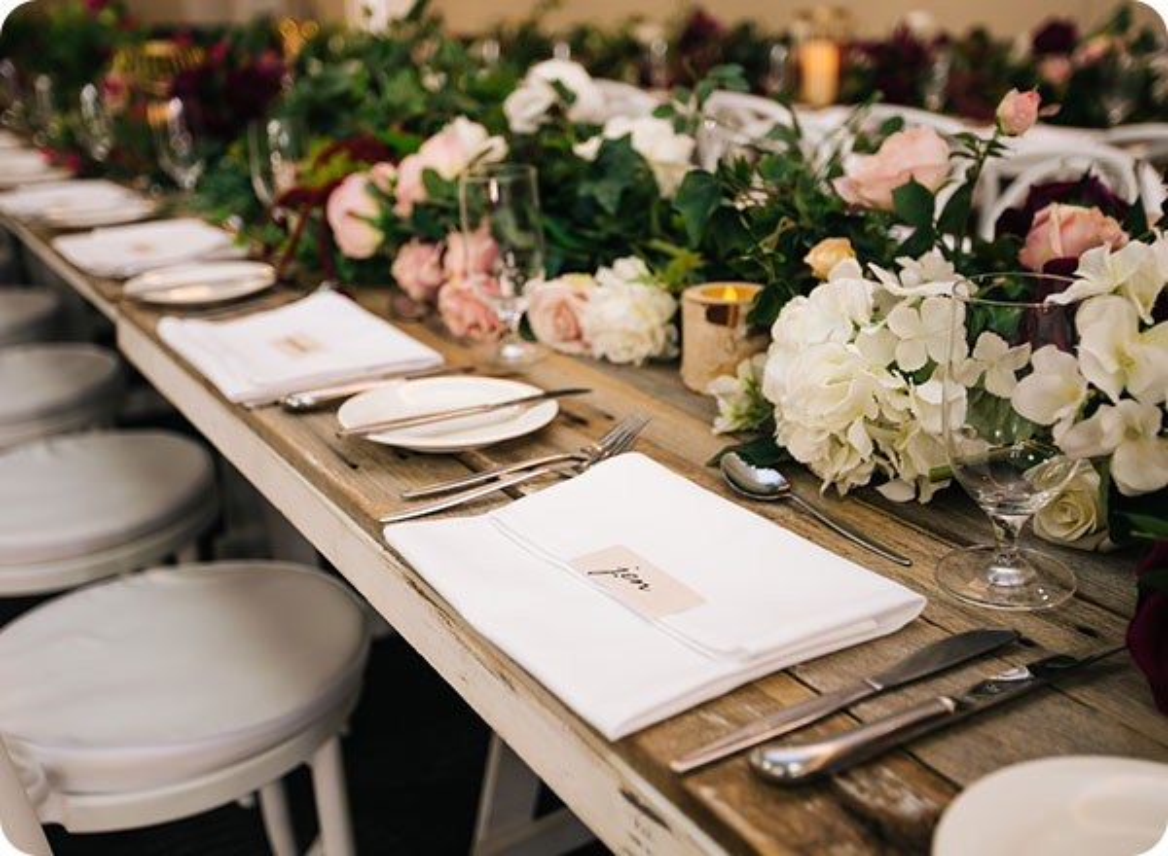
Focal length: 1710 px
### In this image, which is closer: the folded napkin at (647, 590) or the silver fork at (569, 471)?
the folded napkin

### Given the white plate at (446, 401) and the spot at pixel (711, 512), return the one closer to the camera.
the spot at pixel (711, 512)

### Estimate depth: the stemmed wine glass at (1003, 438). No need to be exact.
approx. 83 cm

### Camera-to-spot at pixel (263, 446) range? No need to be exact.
approx. 110 cm

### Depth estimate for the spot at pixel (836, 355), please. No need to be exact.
approx. 94 cm

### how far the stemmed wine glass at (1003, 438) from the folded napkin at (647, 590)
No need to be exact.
approx. 19 cm

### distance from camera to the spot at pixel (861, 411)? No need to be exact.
approx. 94 cm

